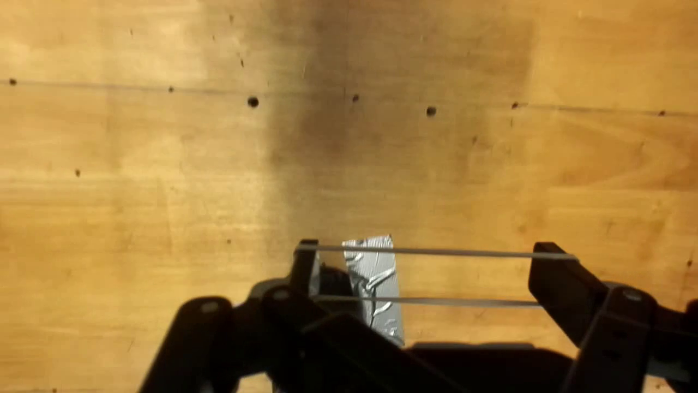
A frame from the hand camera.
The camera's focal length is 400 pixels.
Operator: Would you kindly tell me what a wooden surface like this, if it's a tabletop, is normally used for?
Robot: Working or placing things on.
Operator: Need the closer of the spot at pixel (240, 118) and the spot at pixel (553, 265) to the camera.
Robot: The spot at pixel (553, 265).
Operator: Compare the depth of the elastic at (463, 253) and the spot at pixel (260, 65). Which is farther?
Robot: The elastic at (463, 253).
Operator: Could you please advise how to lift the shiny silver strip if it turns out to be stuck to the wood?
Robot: Peel it slowly from one corner.
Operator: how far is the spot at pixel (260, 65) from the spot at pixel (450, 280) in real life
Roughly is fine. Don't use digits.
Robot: Eleven inches.
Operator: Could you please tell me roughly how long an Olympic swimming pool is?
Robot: 50 metres.
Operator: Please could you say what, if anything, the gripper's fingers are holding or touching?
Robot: A stretched, pale elastic band.
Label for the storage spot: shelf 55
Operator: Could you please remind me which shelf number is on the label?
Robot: Shelf 55.
